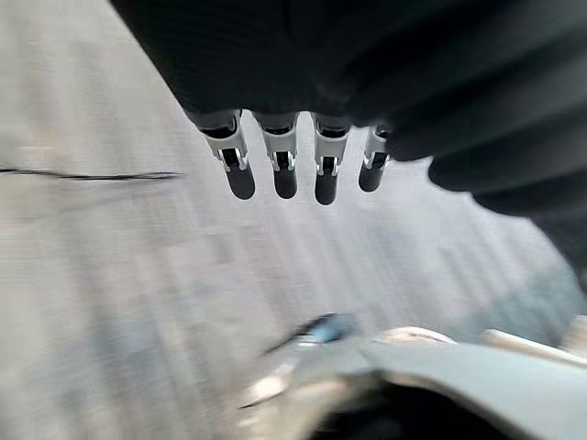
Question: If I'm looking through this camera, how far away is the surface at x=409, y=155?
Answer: It's about 0.073m away.

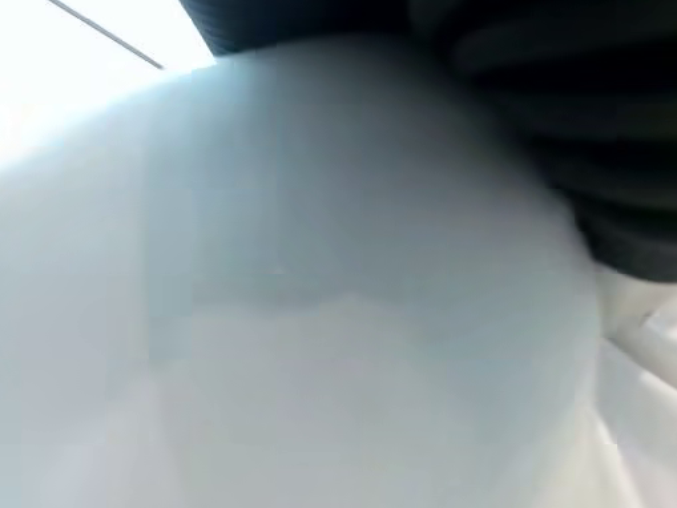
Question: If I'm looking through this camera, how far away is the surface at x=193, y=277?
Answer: It's about 0.091m away.

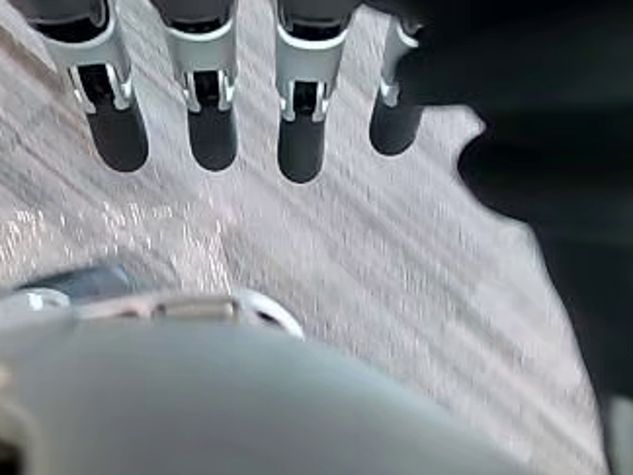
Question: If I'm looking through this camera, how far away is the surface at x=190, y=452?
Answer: It's about 0.123m away.

